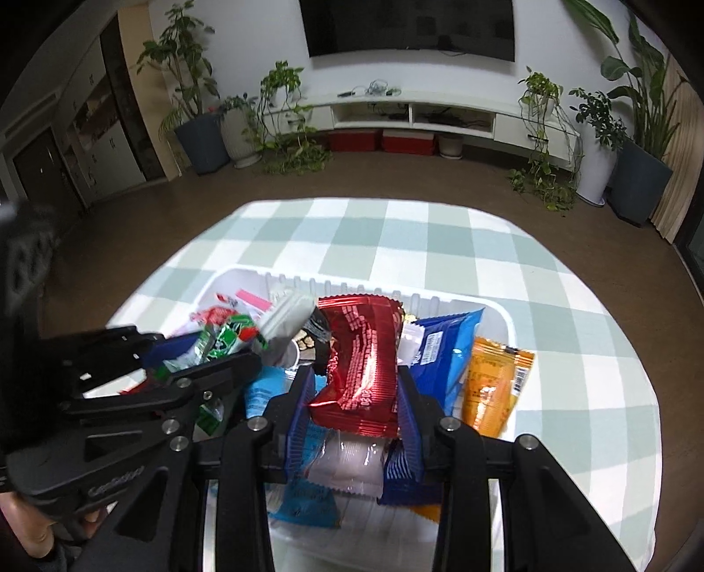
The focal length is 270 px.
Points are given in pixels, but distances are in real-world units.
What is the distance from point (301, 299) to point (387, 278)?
9.0cm

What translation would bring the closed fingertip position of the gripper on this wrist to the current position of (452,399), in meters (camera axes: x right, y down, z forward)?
(0.054, 0.016, 0.006)

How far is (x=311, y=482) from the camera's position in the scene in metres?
0.123

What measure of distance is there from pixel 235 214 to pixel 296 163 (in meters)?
1.472

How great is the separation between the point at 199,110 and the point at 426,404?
2609 millimetres

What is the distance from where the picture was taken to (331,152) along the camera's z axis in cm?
171.4

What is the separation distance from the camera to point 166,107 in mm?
1678

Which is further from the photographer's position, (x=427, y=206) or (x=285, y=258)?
(x=427, y=206)

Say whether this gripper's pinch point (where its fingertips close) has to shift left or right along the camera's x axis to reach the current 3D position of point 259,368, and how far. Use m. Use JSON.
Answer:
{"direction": "left", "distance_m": 0.052}

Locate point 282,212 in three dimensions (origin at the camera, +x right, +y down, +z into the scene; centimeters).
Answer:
(-9.8, -12.9, 35.7)

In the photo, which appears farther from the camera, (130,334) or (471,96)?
(471,96)

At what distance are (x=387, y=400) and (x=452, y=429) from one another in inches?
1.50

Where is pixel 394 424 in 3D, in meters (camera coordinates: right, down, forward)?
(0.018, 0.051, 0.107)

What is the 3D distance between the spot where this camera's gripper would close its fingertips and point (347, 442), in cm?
3.8

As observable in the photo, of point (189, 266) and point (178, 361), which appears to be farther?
point (189, 266)

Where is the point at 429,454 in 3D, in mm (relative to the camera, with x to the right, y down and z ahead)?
(21, 42, 65)

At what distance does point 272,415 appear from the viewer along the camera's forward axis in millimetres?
80

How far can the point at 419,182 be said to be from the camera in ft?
4.344

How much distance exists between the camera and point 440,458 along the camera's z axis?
63 mm

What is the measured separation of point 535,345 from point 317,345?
0.183 metres

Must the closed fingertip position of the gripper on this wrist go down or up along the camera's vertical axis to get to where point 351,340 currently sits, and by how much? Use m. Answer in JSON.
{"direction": "up", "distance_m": 0.020}

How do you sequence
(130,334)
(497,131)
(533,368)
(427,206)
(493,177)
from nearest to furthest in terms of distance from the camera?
(130,334)
(533,368)
(427,206)
(497,131)
(493,177)

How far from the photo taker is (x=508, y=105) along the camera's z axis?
44.98 inches

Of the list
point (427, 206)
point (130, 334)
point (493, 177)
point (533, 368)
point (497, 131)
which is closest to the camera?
point (130, 334)

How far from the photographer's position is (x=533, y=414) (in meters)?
0.157

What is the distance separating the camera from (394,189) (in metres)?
1.294

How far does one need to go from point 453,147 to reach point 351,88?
0.828 m
